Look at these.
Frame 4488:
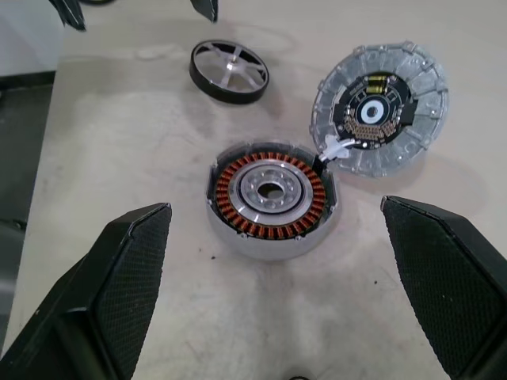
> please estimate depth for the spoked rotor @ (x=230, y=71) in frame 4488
about 0.310 m
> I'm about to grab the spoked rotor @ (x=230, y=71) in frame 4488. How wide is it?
about 0.081 m
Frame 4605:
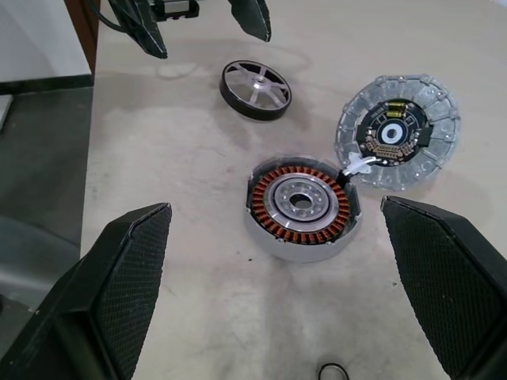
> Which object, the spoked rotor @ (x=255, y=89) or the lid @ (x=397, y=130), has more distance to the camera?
the spoked rotor
